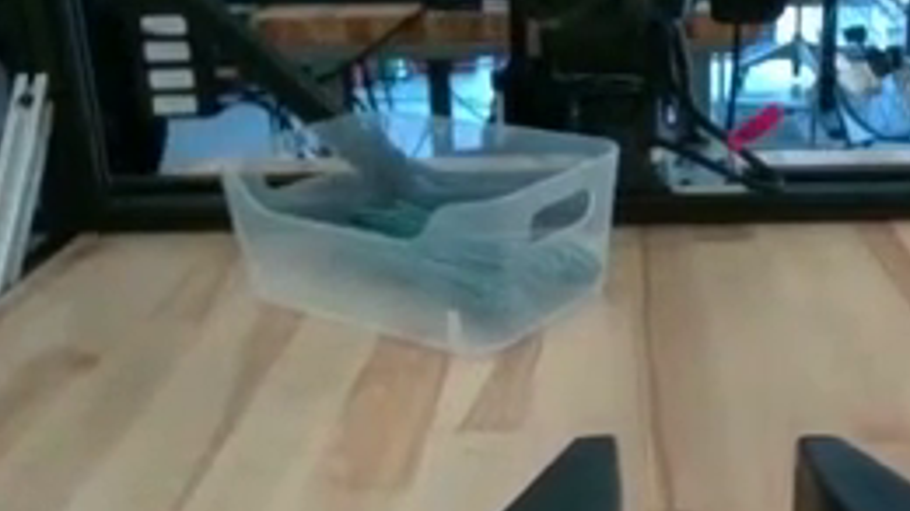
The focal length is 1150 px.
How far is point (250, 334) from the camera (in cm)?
59.8
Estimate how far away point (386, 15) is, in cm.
174.8
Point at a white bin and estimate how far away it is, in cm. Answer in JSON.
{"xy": [463, 281], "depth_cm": 56.6}
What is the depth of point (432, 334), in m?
0.581
